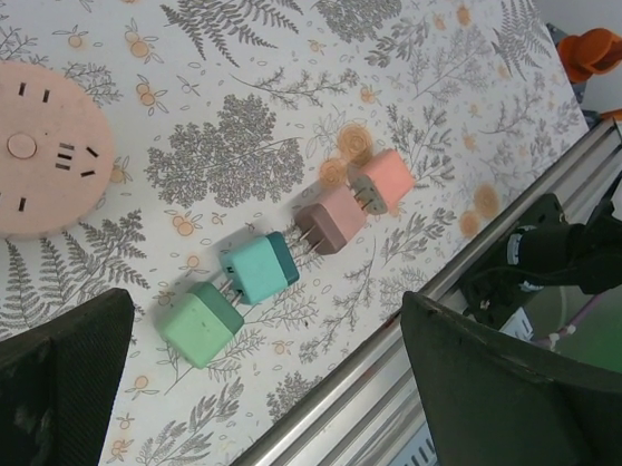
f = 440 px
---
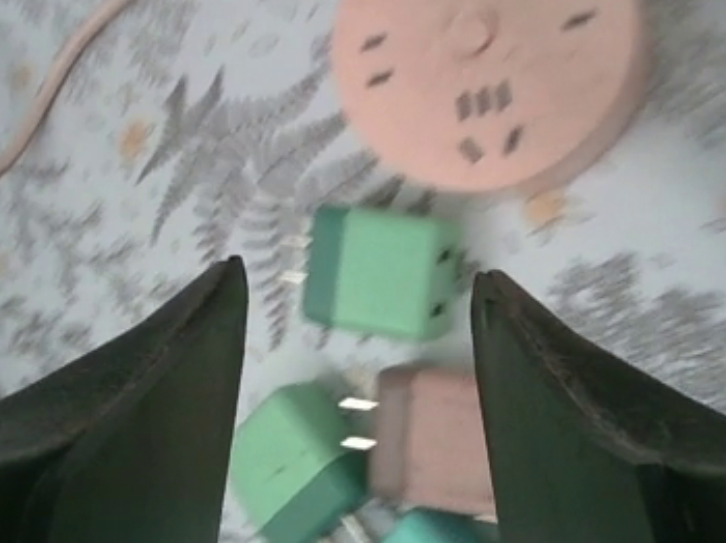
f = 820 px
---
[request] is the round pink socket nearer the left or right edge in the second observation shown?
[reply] right
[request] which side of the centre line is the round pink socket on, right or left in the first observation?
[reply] left
